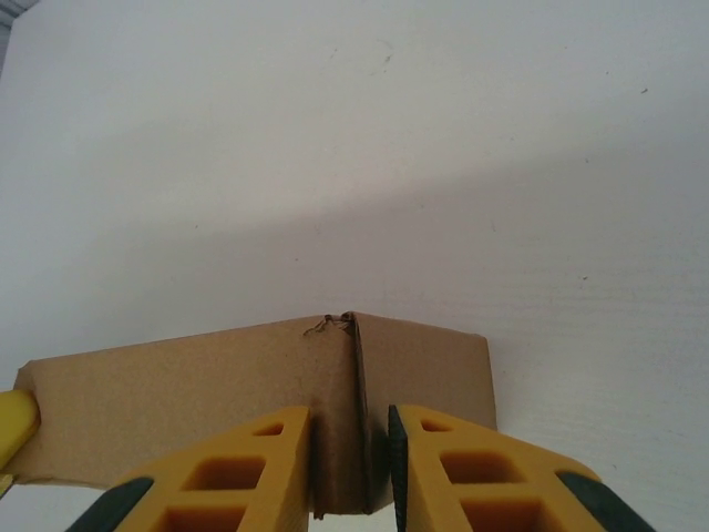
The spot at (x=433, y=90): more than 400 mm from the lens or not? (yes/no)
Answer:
no
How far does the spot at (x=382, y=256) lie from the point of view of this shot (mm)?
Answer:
approximately 203 mm
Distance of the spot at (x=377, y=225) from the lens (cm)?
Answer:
approximately 20.8 cm
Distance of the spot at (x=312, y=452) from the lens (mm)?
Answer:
approximately 90 mm
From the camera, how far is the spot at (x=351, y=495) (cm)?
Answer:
approximately 8.6 cm
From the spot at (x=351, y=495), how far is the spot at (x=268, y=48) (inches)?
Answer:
approximately 10.7 in
